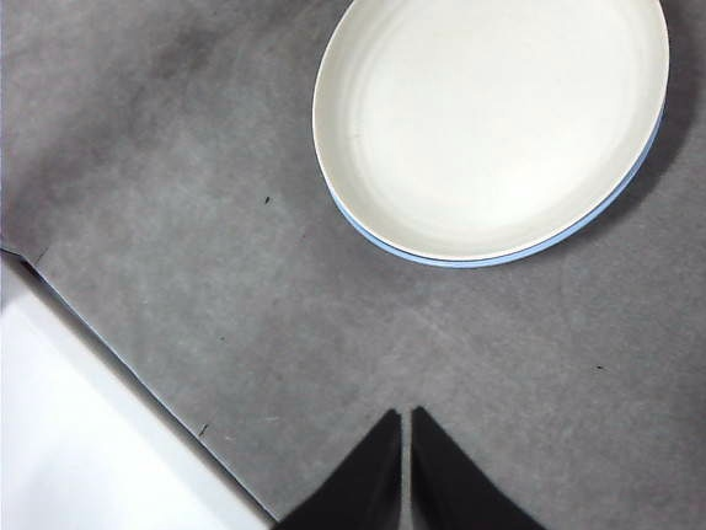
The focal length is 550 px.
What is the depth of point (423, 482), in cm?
9.6
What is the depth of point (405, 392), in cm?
31.7
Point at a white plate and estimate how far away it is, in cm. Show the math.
Pixel: (482, 128)
Edge pixels: (314, 132), (653, 132)
Apparent size = 653 - 314 = 339 px
True size ≈ 19.9 cm
Distance from the camera = focal length * true size / apparent size = 550 * 19.9 / 339 = 32.3 cm
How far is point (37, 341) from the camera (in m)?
0.425
